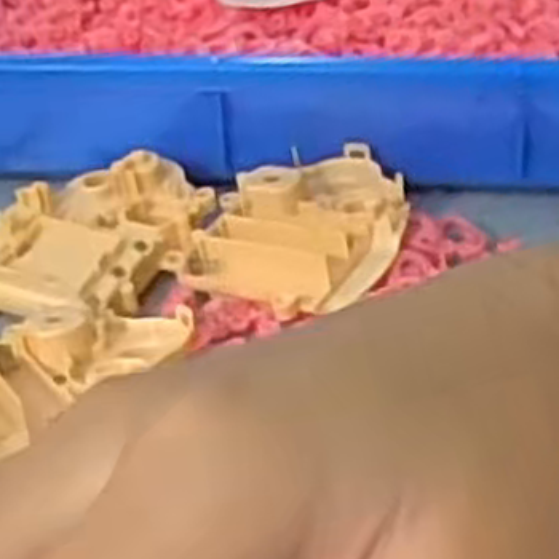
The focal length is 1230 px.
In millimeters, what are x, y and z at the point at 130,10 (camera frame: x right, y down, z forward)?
(-78, -141, 633)

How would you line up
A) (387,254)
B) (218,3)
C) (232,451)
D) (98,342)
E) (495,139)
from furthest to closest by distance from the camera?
(218,3) → (495,139) → (387,254) → (98,342) → (232,451)

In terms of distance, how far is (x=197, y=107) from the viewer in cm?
50.8

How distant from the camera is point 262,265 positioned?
0.448 m

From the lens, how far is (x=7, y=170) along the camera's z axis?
1.790 ft

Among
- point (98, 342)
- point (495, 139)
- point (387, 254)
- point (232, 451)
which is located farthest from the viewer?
point (495, 139)

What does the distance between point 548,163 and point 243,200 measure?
0.427 ft

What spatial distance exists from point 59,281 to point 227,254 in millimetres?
62

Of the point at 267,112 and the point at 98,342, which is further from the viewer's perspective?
the point at 267,112

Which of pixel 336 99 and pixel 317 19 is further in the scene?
pixel 317 19

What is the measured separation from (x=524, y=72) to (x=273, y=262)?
0.128m

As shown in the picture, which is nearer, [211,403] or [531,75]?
[211,403]

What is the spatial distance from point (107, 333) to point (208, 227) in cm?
7.6

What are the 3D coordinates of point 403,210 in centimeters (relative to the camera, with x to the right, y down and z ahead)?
(4.7, -2.6, 46.9)

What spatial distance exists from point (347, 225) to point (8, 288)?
0.422 ft

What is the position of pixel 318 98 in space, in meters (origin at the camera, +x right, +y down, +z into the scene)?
(0.016, -0.074, 0.500)

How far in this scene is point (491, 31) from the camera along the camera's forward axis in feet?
1.839

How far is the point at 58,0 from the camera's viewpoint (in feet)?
2.129

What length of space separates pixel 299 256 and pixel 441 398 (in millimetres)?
282

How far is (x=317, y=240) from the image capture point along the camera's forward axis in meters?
0.460

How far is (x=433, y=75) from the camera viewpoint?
1.598 ft

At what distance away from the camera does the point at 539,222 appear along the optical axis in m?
0.532

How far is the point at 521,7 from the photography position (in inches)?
23.01
